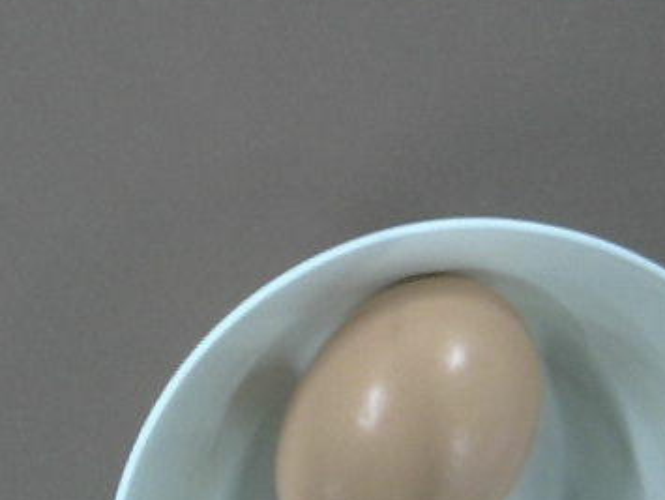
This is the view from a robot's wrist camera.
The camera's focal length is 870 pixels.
From the lens, pixel (152, 276) is about 7 inches away.
Pixel (390, 120) appears at a camera distance of 8 inches.
The distance from the camera to pixel (296, 493) is 6 inches.
Measured from the camera, pixel (122, 98) is 8 inches away.
Pixel (437, 248) lies at a distance from pixel (152, 276) of about 3 inches.
Between pixel (437, 248) and pixel (45, 465), the one closer to the camera is pixel (437, 248).
The estimated depth of pixel (64, 231) from the camera is 7 inches.
The segment joining pixel (45, 465) and pixel (122, 98) has a length of 3 inches.
